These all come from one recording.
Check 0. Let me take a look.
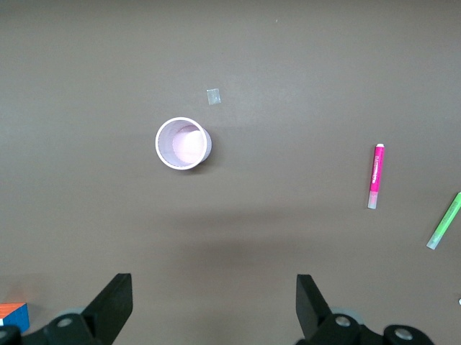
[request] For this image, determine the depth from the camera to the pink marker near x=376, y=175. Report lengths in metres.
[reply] 0.557 m
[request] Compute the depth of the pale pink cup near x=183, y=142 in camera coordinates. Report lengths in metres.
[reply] 0.563 m
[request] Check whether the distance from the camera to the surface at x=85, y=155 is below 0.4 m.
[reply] no
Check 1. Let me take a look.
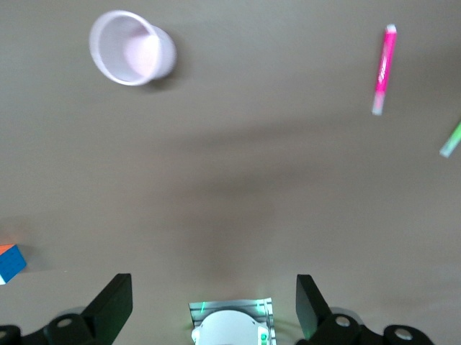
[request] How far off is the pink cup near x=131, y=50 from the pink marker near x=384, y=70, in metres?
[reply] 0.405 m
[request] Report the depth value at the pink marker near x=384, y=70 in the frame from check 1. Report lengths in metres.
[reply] 0.441 m
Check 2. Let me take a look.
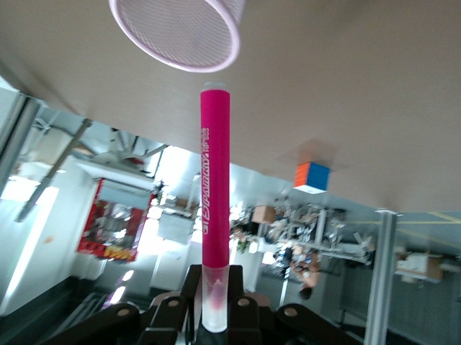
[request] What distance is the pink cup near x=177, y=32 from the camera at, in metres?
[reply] 0.228 m
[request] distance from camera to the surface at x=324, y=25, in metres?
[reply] 0.271 m
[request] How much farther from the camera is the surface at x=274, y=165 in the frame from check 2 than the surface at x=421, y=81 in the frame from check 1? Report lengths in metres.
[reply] 0.308 m
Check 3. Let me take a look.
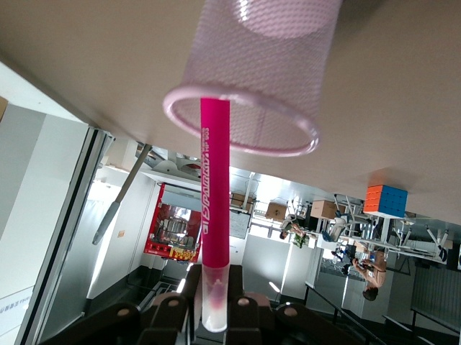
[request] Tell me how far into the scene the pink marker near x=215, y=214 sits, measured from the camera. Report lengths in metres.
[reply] 0.135 m
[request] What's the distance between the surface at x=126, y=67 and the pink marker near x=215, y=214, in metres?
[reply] 0.274 m
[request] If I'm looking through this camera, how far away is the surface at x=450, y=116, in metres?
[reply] 0.264 m
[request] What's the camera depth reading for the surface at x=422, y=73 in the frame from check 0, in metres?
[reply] 0.540 m
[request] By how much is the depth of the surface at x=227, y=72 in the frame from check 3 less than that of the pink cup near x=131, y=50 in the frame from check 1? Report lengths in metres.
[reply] 0.326 m
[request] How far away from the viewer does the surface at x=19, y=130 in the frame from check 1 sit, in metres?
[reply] 0.510 m
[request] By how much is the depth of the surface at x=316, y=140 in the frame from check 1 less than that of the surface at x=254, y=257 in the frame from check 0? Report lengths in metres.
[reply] 0.095 m
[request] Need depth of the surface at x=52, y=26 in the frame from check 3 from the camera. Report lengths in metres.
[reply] 0.278 m
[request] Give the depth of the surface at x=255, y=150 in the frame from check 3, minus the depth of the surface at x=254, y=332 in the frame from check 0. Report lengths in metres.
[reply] -0.412 m
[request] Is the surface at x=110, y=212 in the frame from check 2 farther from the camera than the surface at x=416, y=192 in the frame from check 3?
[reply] yes
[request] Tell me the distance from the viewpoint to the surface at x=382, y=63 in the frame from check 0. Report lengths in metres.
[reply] 0.540 m
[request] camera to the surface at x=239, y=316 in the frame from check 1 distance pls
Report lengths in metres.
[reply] 0.643 m
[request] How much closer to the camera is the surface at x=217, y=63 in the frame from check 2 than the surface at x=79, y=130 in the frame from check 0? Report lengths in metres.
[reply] 0.359 m
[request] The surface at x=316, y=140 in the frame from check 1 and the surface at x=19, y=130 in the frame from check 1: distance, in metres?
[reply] 0.542 m
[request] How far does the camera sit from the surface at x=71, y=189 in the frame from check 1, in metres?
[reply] 0.551 m
